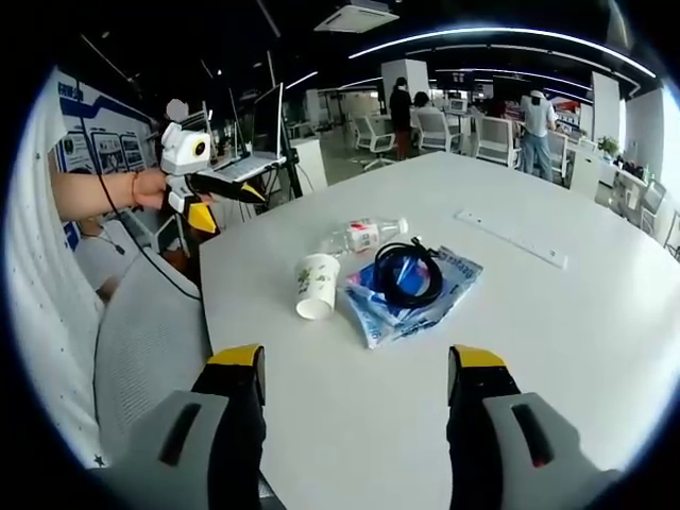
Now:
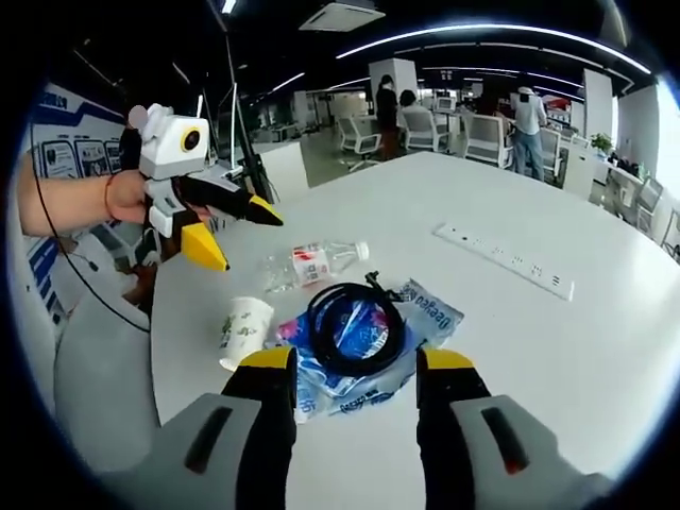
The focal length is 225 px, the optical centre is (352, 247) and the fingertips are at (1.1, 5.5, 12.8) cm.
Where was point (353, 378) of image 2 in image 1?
[409, 310]
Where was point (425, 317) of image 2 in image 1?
[455, 271]
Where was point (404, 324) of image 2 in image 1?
[441, 275]
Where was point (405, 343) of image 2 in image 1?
[442, 288]
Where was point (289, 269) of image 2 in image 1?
[348, 237]
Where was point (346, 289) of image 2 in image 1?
[399, 247]
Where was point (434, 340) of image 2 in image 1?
[462, 285]
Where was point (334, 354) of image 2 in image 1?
[394, 292]
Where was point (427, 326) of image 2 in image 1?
[457, 277]
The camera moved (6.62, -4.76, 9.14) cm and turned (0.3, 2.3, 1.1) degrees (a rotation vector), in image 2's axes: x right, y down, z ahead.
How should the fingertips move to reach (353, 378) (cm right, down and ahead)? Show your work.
Same point in image 1: (409, 310)
Lens distortion: too large to triangulate
Depth by eye ≈ 20.1 cm
Right of the camera ≈ 0.1 cm
Down from the camera ≈ 13.4 cm
Offset = (right, down, depth) − fingertips = (0.1, 13.4, 20.1) − (1.1, 5.5, 12.8) = (-1.0, 7.9, 7.3) cm
Between the fingers? no
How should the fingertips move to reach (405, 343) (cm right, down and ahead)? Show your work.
Same point in image 1: (442, 288)
Lens distortion: too large to triangulate
Depth by eye ≈ 23.1 cm
Right of the camera ≈ 5.9 cm
Down from the camera ≈ 10.8 cm
Offset = (right, down, depth) − fingertips = (5.9, 10.8, 23.1) − (1.1, 5.5, 12.8) = (4.8, 5.3, 10.3) cm
Between the fingers? no
